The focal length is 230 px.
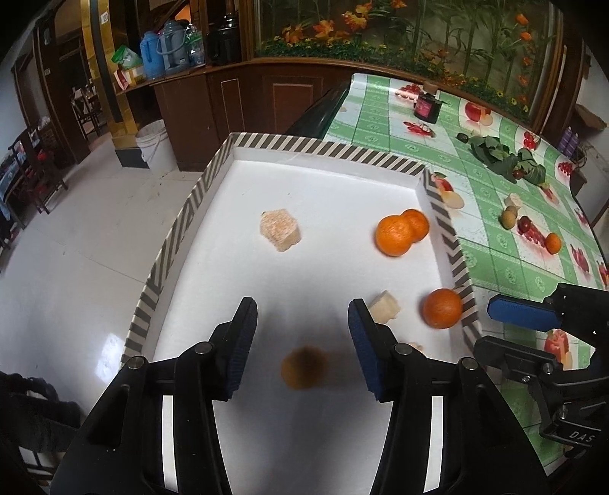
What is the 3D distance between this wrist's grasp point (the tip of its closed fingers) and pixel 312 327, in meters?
0.031

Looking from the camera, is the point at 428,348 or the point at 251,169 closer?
the point at 428,348

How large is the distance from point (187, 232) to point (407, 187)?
0.775 feet

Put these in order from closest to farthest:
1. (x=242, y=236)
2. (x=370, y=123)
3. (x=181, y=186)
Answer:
(x=242, y=236)
(x=370, y=123)
(x=181, y=186)

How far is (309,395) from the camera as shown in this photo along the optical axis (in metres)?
0.127

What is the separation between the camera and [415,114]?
41.7 centimetres

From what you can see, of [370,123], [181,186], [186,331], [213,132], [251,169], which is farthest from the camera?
[181,186]

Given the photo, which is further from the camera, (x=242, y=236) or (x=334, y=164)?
(x=334, y=164)

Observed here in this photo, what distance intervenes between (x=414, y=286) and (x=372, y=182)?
128mm

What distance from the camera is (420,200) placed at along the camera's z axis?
23.8 centimetres

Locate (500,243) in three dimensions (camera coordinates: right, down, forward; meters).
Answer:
(0.245, -0.007, 0.212)

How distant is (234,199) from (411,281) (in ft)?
0.578

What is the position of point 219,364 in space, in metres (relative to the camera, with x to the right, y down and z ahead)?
(-0.029, 0.040, 0.071)

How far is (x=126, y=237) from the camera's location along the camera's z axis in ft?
3.787

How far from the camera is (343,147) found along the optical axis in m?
0.229

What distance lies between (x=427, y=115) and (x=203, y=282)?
20.46 inches

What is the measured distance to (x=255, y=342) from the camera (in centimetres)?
14.5

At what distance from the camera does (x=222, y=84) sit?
1005 millimetres

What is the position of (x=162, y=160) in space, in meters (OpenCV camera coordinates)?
(-1.026, -0.651, 1.415)

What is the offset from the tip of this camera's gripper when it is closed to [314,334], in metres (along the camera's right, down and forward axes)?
(0.009, 0.023, 0.021)

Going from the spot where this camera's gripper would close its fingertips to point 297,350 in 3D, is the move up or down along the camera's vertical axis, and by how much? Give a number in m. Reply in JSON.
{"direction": "down", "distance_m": 0.032}

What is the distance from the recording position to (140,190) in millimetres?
1405

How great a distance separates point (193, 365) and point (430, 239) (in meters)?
0.222

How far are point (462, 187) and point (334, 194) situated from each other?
0.204m

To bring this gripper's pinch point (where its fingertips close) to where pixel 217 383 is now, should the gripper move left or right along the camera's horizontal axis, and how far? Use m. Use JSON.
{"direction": "left", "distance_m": 0.028}

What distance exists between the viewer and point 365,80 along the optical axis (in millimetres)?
473

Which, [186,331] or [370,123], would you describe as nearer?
[186,331]
